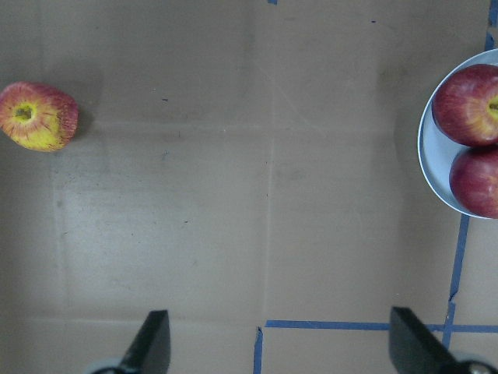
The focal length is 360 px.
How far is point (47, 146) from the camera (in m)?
0.352
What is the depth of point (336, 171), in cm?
40.7
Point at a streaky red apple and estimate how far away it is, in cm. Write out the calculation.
Position in the image: (465, 100)
Opposite edges: (464, 68), (464, 144)
Size in the image = 144 − 68 = 76 px
Real size ≈ 7.2 cm
Depth = focal length × real size / size in the image = 360 × 7.2 / 76 = 34.1 cm
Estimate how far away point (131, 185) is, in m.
0.411
